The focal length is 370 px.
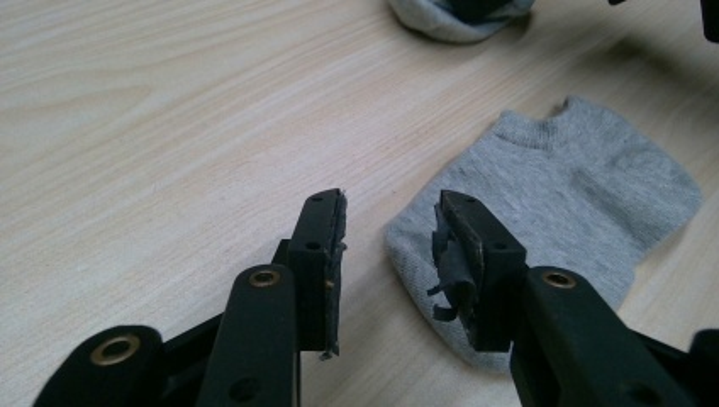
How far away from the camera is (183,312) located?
0.115 meters

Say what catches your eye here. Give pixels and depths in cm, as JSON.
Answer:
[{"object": "flat grey sock", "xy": [560, 211], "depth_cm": 15.4}]

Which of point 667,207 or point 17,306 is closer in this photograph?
point 17,306

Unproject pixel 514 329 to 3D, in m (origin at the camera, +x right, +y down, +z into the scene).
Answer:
(0.031, 0.025, 0.074)

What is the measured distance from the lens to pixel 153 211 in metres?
0.131

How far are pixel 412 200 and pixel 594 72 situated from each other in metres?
0.150

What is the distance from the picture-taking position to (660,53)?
229 millimetres

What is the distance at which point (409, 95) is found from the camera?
18.0 centimetres

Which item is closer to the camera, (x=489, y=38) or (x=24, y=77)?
(x=24, y=77)

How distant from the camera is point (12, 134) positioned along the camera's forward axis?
140mm

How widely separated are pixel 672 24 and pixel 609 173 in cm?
17.7

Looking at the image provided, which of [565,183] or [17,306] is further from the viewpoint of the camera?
[565,183]

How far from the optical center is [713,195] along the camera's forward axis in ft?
0.559

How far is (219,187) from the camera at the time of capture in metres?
0.140

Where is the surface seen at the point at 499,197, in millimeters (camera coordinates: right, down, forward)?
(58, -3, 152)

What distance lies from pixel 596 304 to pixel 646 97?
0.201 meters

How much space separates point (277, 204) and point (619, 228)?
0.140m

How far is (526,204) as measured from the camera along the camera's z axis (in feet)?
0.501
